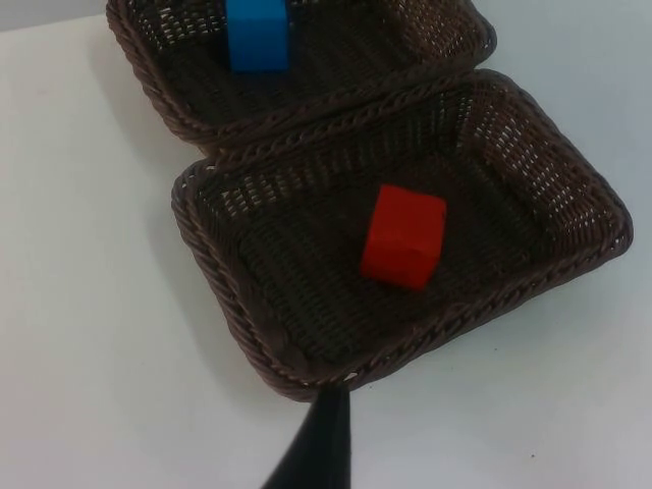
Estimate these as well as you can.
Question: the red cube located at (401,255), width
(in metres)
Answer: 0.050 m

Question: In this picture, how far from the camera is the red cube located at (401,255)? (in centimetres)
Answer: 42.8 cm

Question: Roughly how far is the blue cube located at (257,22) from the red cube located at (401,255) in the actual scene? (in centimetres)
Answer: 23.8 cm

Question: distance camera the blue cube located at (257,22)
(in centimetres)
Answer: 51.7 cm

